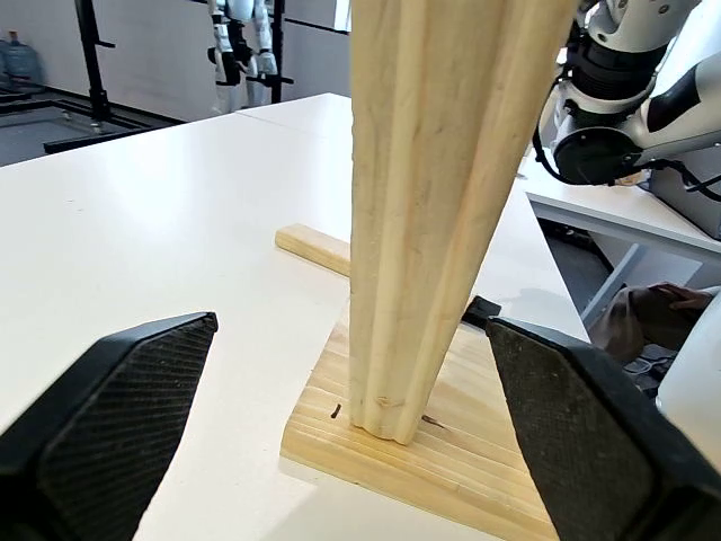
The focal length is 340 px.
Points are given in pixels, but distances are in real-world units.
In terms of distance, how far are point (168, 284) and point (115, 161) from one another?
0.984ft

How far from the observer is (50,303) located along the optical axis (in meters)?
0.26

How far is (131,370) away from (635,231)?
3.074 feet

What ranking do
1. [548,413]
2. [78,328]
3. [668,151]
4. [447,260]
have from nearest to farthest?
1. [548,413]
2. [447,260]
3. [78,328]
4. [668,151]

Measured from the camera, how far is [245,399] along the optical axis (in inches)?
8.89

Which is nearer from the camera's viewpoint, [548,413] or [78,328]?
[548,413]

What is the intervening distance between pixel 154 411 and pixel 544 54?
11.4cm

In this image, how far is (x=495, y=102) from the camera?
84 mm

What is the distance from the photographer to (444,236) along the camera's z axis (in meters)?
0.11

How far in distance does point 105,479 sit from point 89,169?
526mm

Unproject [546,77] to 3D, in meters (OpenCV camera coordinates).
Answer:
(0.044, -0.051, 0.081)

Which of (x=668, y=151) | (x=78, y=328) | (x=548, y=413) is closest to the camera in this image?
(x=548, y=413)

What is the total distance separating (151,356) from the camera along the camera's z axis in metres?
0.07

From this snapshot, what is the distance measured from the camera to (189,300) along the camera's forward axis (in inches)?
11.40

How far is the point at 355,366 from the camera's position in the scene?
0.17 meters

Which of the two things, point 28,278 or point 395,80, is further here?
point 28,278

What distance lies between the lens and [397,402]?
0.561 feet

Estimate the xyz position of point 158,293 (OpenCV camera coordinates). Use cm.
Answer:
(-17.0, -0.1, 28.9)

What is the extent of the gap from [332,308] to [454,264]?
0.21 metres

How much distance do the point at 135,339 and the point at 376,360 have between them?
104 mm

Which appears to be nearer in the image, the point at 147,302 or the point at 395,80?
the point at 395,80

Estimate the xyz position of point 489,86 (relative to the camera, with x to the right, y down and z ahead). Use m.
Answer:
(0.031, -0.050, 0.082)

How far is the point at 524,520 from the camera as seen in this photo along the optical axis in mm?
173
